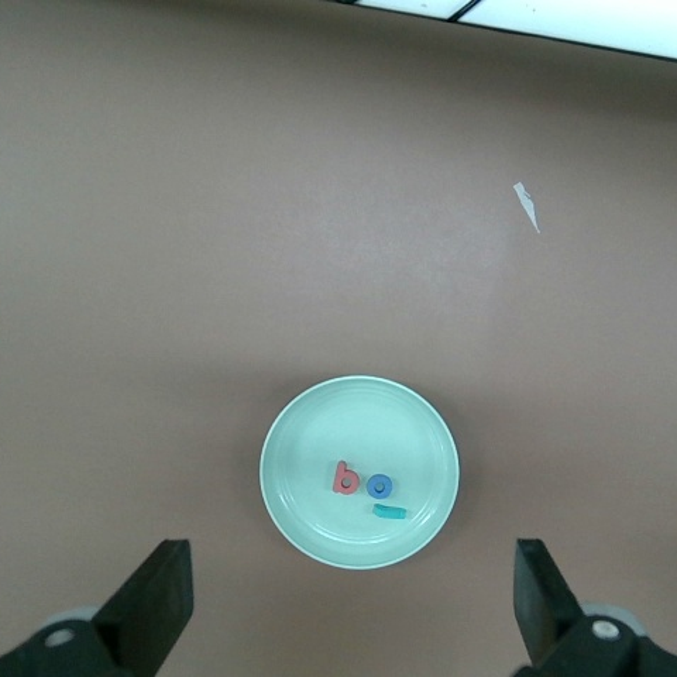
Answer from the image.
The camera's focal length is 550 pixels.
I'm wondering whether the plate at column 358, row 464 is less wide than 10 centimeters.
No.
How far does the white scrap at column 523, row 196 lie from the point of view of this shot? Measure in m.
It's about 0.549 meters away.
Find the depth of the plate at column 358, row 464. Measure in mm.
I'd estimate 564 millimeters.
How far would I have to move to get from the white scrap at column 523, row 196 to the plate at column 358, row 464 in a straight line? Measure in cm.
approx 32.0 centimeters
